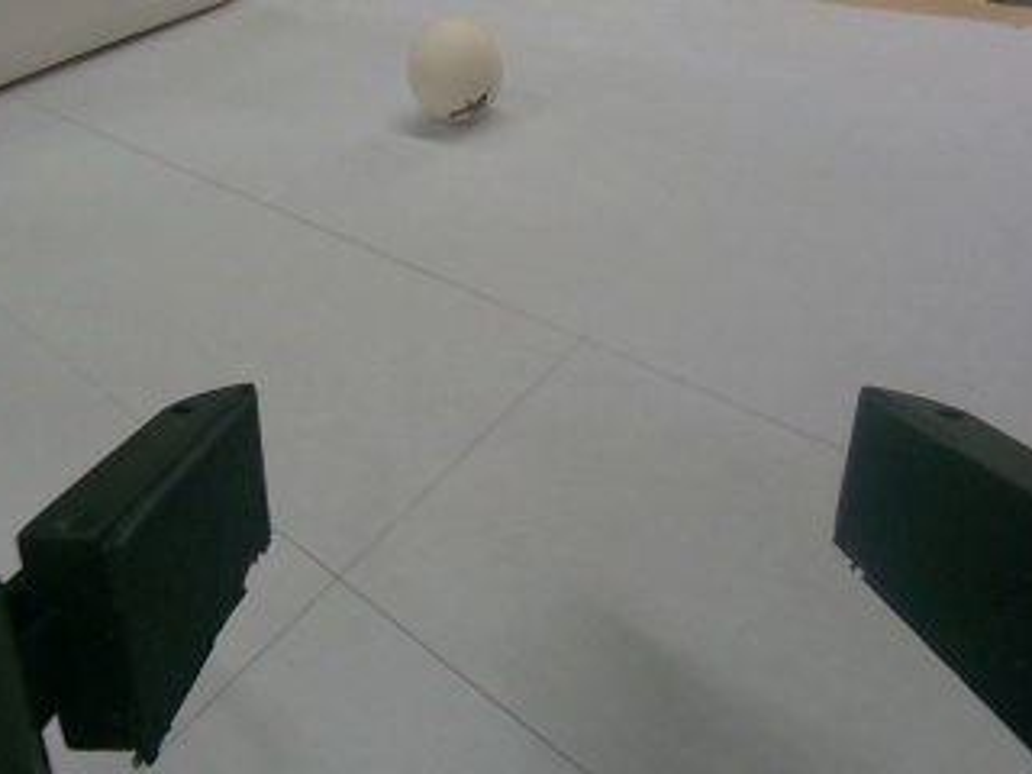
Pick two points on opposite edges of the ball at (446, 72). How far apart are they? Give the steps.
True span ≈ 3.8 cm
Endpoints: (407, 72), (501, 72)
Apparent span = 501 - 407 = 94 px
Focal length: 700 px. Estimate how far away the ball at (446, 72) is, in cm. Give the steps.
Distance from the camera = focal length · true span / apparent span = 700 · 3.8 / 94 = 28.3 cm
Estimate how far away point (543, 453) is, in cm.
16.9
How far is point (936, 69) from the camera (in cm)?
30.5
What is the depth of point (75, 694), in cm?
6.6
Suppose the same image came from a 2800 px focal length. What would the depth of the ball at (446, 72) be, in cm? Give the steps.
Distance from the camera = focal length · true span / apparent span = 2800 · 3.8 / 94 = 113.2 cm
